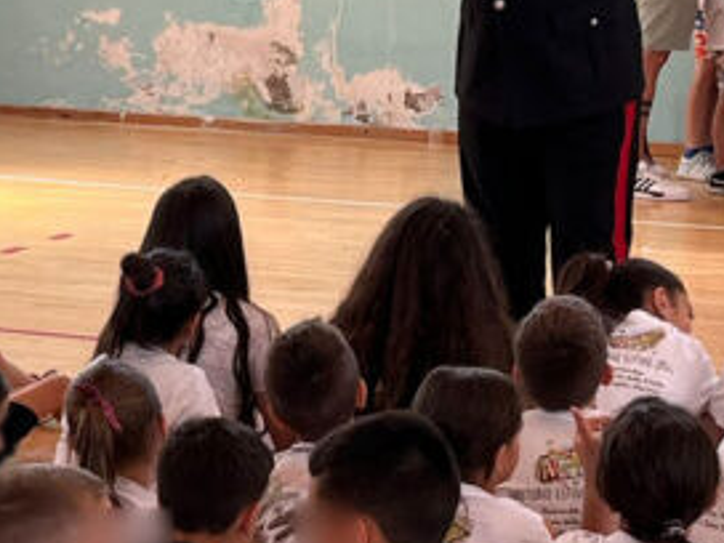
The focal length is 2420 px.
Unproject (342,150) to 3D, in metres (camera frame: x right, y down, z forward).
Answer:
(-0.07, -0.45, 9.08)

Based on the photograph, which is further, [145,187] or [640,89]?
[145,187]

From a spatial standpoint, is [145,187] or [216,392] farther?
[145,187]

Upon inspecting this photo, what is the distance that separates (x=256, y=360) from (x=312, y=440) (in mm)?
575

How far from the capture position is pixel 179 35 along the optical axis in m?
9.47

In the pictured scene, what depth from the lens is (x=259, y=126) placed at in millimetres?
9446

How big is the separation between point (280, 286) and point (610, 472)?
356 centimetres

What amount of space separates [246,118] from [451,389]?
6.21 meters

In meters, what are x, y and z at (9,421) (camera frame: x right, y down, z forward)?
(-0.63, 0.27, 4.33)

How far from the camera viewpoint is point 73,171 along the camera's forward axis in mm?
8364

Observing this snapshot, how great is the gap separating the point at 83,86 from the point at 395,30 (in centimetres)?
131

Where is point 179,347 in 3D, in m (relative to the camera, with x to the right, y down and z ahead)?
(-0.30, 0.13, 4.01)

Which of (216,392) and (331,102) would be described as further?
(331,102)

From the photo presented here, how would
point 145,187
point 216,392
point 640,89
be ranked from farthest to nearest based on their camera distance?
1. point 145,187
2. point 640,89
3. point 216,392

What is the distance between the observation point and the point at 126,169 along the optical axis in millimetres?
8462

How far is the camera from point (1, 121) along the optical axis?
31.5ft

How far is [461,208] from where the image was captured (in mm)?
4139

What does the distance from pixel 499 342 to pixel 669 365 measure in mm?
323

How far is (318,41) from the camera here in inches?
368

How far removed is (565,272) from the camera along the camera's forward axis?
183 inches

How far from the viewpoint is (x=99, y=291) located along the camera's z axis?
641 cm

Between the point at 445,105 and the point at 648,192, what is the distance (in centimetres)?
125

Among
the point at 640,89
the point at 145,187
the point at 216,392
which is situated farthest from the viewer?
the point at 145,187
